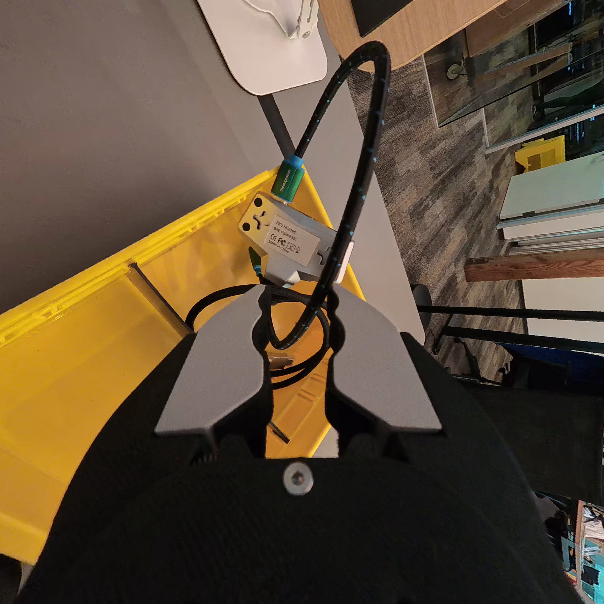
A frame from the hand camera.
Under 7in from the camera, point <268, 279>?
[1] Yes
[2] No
2
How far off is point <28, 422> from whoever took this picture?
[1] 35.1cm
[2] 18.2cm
2
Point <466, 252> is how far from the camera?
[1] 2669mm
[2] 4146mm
1
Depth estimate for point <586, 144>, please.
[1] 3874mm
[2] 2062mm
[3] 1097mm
1
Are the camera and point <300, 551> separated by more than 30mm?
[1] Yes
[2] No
1
